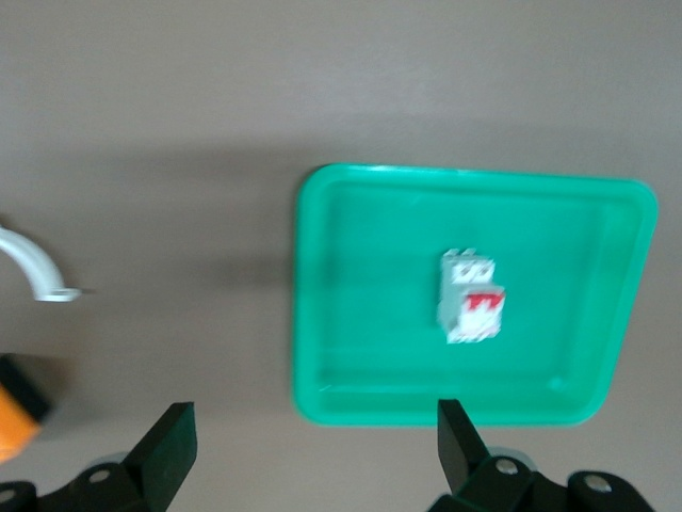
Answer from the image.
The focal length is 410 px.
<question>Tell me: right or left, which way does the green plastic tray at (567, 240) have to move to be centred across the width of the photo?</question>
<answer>Left</answer>
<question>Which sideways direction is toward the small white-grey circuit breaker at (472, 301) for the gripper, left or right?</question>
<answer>Right</answer>
